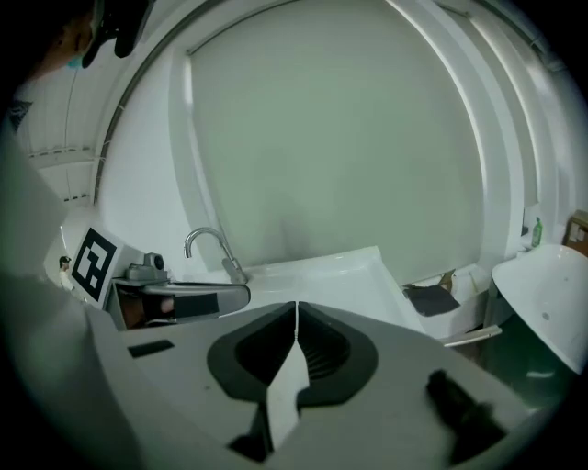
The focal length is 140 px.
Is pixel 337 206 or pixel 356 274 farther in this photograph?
pixel 337 206

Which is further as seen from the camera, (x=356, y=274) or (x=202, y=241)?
(x=202, y=241)

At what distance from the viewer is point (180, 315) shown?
0.09 meters

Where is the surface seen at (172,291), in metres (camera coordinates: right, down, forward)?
(-0.105, 0.049, 0.090)

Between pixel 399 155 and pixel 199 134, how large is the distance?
42.29 inches

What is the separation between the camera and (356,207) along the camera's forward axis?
23.38 inches

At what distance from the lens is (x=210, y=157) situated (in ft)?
2.16

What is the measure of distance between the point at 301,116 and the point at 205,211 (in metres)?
0.71

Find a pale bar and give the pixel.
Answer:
(473, 337)

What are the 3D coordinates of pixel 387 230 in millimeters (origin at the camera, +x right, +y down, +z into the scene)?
(434, -17, 594)

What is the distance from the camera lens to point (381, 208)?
22.43 inches

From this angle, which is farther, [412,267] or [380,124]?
[412,267]

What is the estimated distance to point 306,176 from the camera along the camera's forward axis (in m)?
0.60

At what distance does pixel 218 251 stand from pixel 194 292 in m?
0.75

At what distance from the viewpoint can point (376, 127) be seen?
1.520 ft

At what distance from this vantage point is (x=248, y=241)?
76.2cm

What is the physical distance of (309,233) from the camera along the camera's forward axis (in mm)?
677

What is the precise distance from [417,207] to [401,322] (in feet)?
1.90
